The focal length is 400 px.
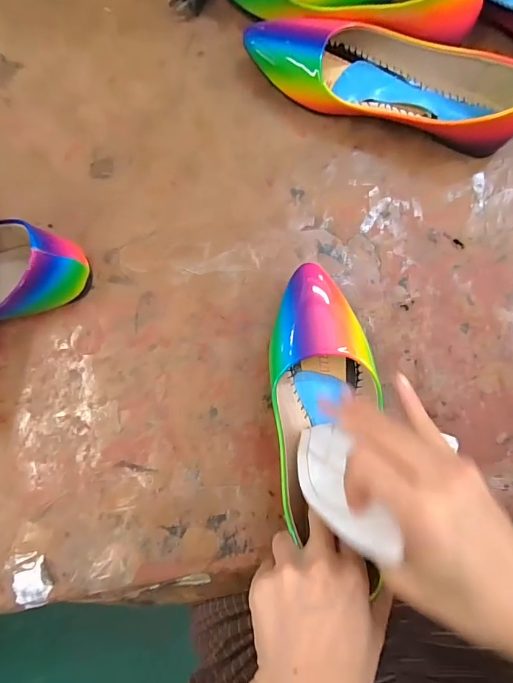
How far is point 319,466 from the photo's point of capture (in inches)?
11.29

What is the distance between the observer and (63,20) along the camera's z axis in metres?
0.387

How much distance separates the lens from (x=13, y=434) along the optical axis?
13.70 inches

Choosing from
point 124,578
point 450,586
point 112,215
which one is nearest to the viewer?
point 450,586

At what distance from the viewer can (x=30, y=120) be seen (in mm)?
371

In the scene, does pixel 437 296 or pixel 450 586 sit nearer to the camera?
pixel 450 586

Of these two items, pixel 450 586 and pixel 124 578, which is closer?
pixel 450 586

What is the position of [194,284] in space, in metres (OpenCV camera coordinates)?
(-0.054, -0.051, 0.356)

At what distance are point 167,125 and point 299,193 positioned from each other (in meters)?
0.140

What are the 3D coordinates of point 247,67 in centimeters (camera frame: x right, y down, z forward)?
(-0.8, -26.2, 37.4)

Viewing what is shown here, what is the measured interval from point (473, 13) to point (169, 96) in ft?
0.929

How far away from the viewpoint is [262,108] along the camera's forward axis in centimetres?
37.0

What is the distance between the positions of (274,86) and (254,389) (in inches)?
10.96

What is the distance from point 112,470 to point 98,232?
20.7 centimetres

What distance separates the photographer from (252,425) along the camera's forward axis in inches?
13.44

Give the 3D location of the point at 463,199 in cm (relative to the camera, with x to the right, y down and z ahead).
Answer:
(19.5, -13.4, 35.9)

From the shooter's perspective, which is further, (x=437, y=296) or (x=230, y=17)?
(x=230, y=17)

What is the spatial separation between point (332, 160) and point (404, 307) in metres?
0.154

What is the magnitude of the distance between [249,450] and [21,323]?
226mm

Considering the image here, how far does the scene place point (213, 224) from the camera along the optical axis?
0.360m

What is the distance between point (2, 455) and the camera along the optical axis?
345 millimetres

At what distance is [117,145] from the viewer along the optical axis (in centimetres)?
37.2

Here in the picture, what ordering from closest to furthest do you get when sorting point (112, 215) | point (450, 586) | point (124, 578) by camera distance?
point (450, 586) < point (124, 578) < point (112, 215)
